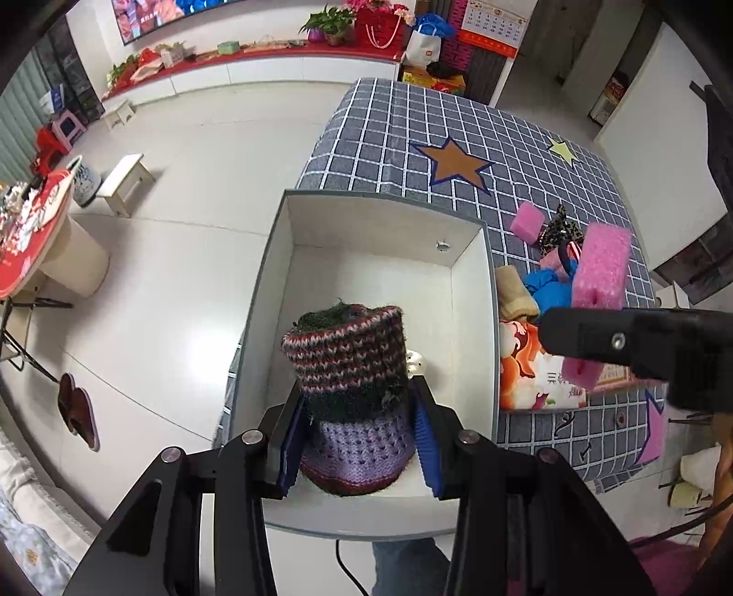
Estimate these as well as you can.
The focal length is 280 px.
(1) How much further from the lens than the knitted hat near 353,395 is the white box near 390,239 (cm)? Round it. Number only.
Solution: 22
(2) Of point 206,332 and point 553,405, which one is farther from the camera?
Solution: point 206,332
(3) Estimate how far from the lens point 597,275 is. [cm] Round it. Number only.
Solution: 7
(4) Range to point 399,87 (cm)? Round it. Number only.
Solution: 49
(5) How much more remote from the camera is point 163,181 than point 189,363 (cm)? Round it. Number only.
Solution: 26
(6) What is the distance between the camera and point 221,91 (cm)? Round it. Number only.
Solution: 136
(7) Calculate the distance from the knitted hat near 353,395 to point 553,405. [cm] Round it. Number only.
Solution: 26
(8) If you measured straight from point 206,332 to the white box near 390,239 with a ruler, what would you get (cm)? Round it. Number only.
Solution: 79
